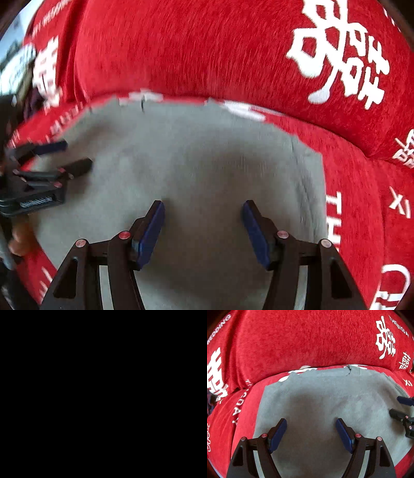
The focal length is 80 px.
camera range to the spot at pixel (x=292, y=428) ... 4.6 inches.
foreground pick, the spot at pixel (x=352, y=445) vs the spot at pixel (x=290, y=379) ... The spot at pixel (x=352, y=445).
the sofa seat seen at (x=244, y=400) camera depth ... 9.0 inches.
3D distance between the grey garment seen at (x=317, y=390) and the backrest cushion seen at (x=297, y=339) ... 5.5 inches.
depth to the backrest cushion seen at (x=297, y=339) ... 6.3 inches.
